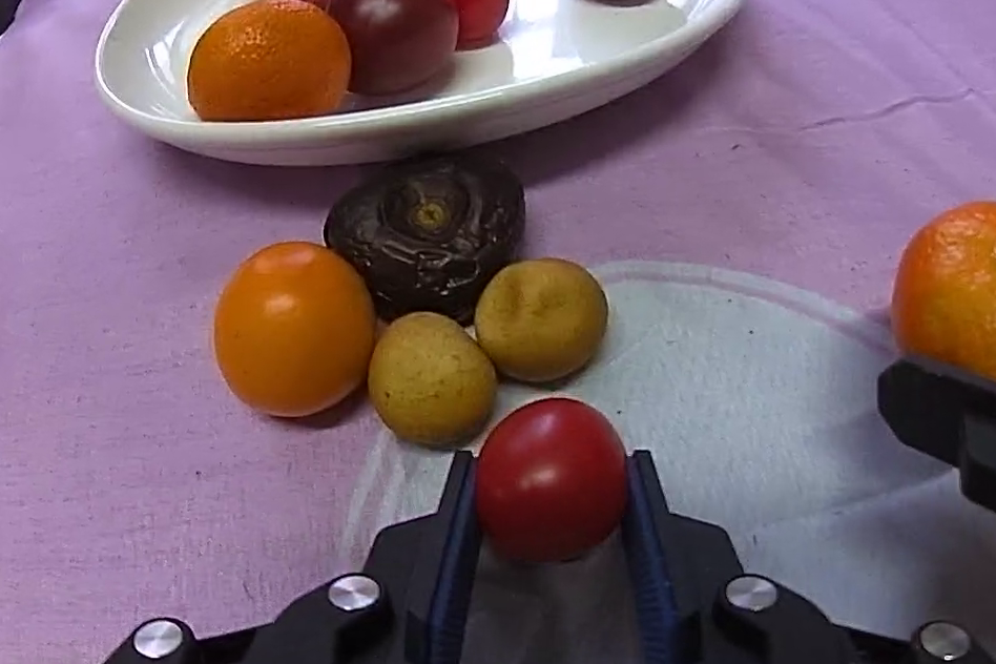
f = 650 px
Looking from the camera, where would a wedge on the small red tomato seen at (x=550, y=494) stop it from drifting sideways into the orange tomato seen at (x=294, y=329), right or left? Answer: left
If you subtract the horizontal image position of the small red tomato seen at (x=550, y=494) from that of the orange tomato seen at (x=294, y=329), measured from the left edge, is the result positive? Answer: no
